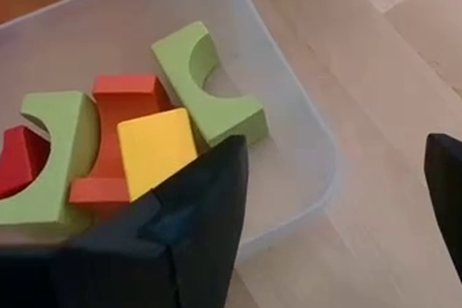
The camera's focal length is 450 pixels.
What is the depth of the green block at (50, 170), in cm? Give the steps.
Physical size ≈ 6.4 cm
Edge pixels: (38, 233), (66, 91)
Apparent size = √((66 − 38)² + (233 − 91)²) = 145 px
Distance = focal length × physical size / apparent size = 450 × 6.4 / 145 = 19.9 cm
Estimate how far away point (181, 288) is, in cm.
6.3
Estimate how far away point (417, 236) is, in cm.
20.6
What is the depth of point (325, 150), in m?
0.226
